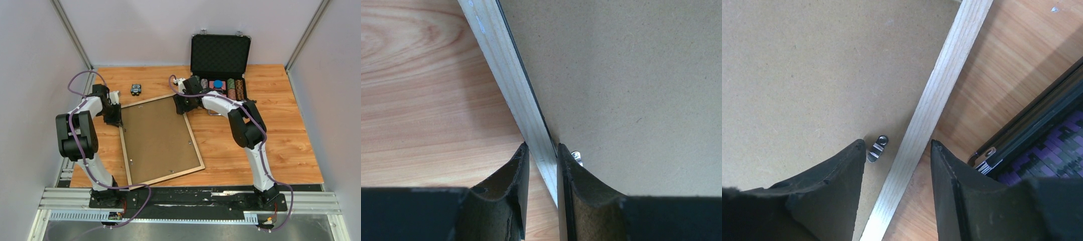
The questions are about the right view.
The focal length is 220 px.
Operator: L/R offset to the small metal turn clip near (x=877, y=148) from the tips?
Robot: 1.3 centimeters to the left.
